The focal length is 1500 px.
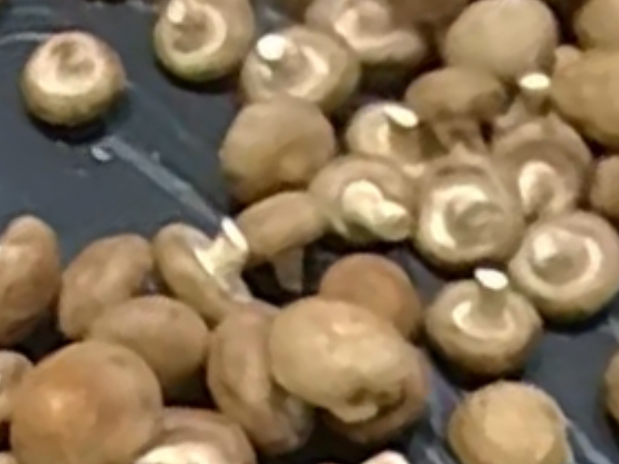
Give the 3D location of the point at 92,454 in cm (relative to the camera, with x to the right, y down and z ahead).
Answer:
(-6.7, 6.9, 46.3)

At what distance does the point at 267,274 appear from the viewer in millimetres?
566

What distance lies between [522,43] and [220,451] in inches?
9.46

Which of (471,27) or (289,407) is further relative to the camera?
(471,27)

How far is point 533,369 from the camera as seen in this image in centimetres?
56.3

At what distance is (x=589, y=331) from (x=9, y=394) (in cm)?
22.7

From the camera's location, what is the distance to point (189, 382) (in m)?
0.509

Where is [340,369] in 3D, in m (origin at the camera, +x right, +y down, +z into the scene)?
(0.010, 0.045, 0.496)

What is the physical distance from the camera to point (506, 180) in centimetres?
59.1

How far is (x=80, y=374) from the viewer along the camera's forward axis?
46.7cm

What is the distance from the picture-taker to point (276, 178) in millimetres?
587

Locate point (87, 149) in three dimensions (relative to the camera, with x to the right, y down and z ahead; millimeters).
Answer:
(-91, -34, 615)

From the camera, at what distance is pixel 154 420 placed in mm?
466

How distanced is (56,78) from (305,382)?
0.191 meters

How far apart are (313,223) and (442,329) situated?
0.196 ft

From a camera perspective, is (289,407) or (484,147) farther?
(484,147)

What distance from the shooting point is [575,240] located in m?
0.585

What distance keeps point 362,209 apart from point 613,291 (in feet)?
0.324

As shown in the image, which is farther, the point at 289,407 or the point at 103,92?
the point at 103,92

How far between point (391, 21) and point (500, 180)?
0.353 ft

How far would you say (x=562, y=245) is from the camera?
58.3 cm
